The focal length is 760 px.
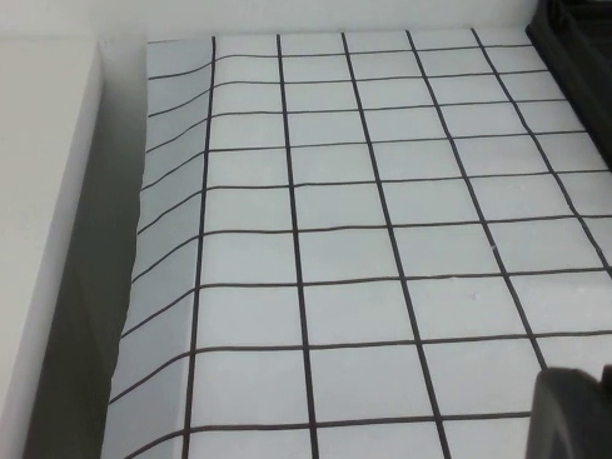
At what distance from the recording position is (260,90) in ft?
2.161

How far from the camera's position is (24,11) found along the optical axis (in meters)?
0.695

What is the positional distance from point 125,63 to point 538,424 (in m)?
0.685

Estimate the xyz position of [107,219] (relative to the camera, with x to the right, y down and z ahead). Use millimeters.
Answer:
(-217, -11, 829)

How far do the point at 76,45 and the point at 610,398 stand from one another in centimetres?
69.2

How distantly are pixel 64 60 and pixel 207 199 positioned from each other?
0.823 feet

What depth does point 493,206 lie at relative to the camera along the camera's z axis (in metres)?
0.534

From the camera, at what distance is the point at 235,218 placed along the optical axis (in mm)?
520

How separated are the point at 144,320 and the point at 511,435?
213 millimetres

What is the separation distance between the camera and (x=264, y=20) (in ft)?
2.376

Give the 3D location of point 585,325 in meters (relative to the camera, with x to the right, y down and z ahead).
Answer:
(0.162, 0.056, 0.446)

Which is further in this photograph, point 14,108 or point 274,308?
point 14,108

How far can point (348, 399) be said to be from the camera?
40.1cm

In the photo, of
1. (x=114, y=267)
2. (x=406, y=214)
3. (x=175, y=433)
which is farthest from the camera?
(x=114, y=267)

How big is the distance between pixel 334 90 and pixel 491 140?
5.67 inches

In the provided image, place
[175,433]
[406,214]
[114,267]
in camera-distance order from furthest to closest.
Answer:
[114,267] → [406,214] → [175,433]

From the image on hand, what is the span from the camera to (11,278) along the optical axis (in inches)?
18.35

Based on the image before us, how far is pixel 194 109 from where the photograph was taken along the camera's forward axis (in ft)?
2.075

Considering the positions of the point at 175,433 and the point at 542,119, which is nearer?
the point at 175,433

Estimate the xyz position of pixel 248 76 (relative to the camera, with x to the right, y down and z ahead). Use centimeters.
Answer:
(-5.1, -13.6, 67.6)

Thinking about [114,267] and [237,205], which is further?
[114,267]

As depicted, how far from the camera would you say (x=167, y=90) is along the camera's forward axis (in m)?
0.657

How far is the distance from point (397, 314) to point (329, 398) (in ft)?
0.245
